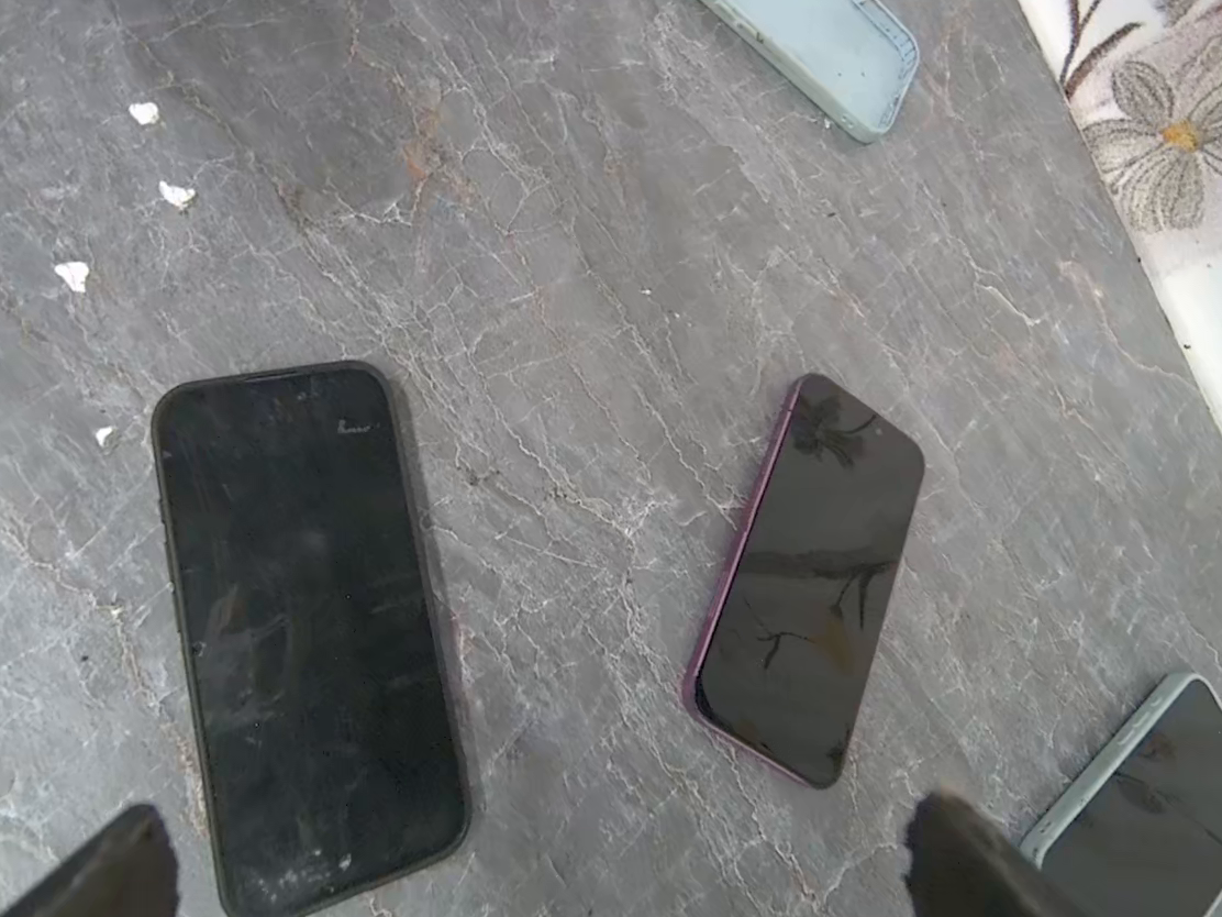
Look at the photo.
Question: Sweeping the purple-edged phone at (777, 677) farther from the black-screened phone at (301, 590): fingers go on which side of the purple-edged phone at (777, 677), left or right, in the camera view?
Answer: left

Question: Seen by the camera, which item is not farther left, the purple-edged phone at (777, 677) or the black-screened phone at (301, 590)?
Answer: the purple-edged phone

